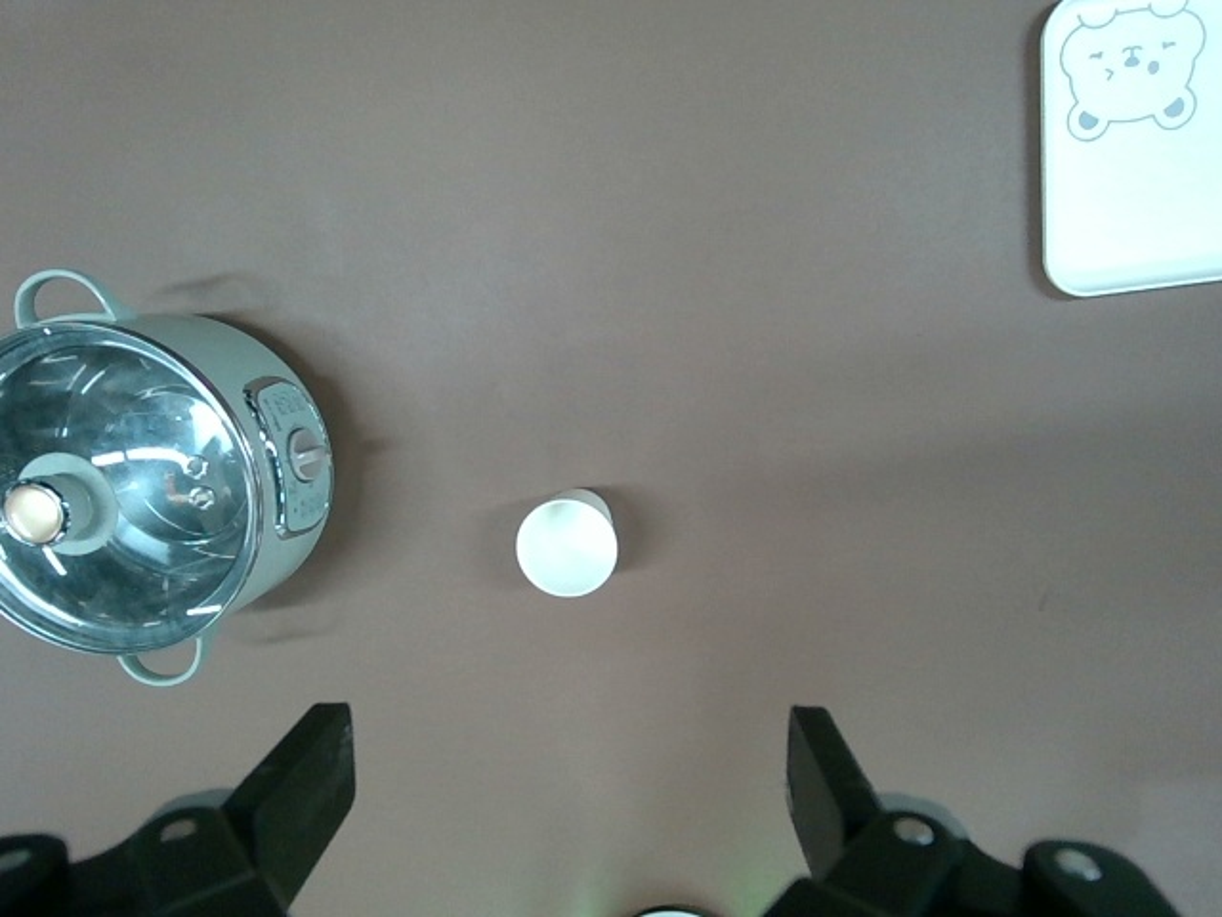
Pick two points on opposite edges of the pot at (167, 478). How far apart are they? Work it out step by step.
Actual size ≈ 25.8 cm
Opposite edges: (85, 650), (202, 318)
Size in pixels = √((202 − 85)² + (650 − 318)²) = 352 px
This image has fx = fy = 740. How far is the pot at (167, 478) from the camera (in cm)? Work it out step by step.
Depth = focal length × actual size ÷ size in pixels = 740 × 25.8 ÷ 352 = 54.2 cm
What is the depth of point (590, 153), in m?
0.585
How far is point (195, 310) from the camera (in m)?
0.624
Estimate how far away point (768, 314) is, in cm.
60.2
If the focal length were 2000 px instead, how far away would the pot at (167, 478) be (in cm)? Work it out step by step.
Depth = focal length × actual size ÷ size in pixels = 2000 × 25.8 ÷ 352 = 146.6 cm
